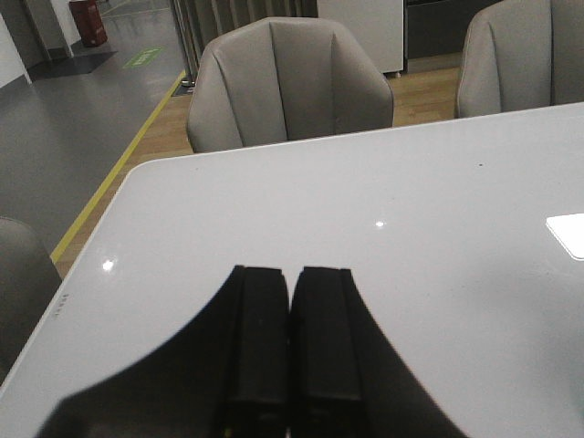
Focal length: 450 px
- Tell me the distance from the viewpoint to the spot at x=545, y=383. (Unit: millimeters)
- 396 mm
- From the camera, how far is the spot at x=501, y=123 in millimeters?
- 825 mm
- I'm trying to tell which is farther from the camera, the spot at x=338, y=53 or the spot at x=338, y=224.
- the spot at x=338, y=53
- Depth-wise, which is further back, the spot at x=116, y=311 or the spot at x=324, y=99?
- the spot at x=324, y=99
- Is the spot at x=157, y=190 in excess of 2000 mm from the lens?
- no
